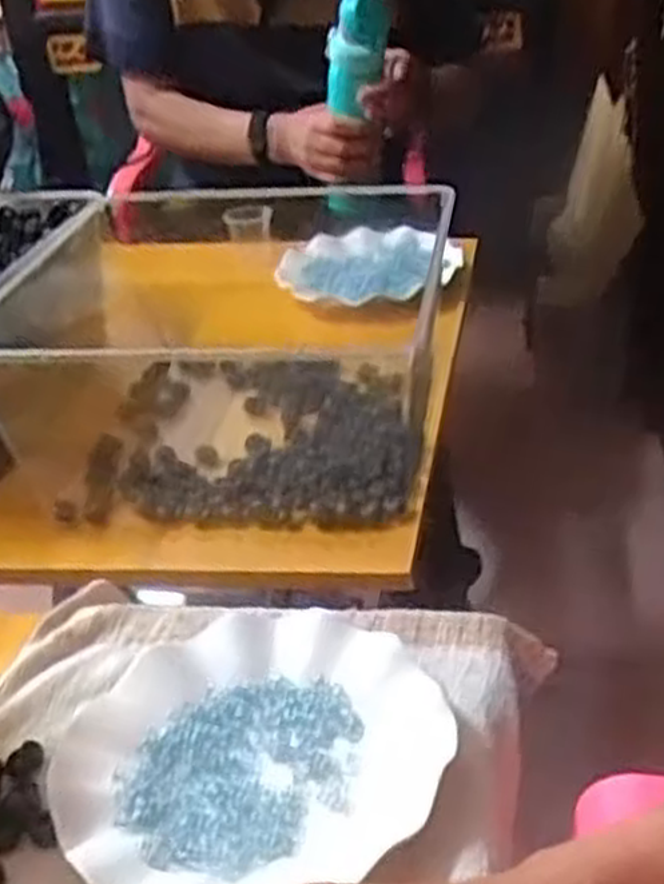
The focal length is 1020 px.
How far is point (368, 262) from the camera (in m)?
0.998
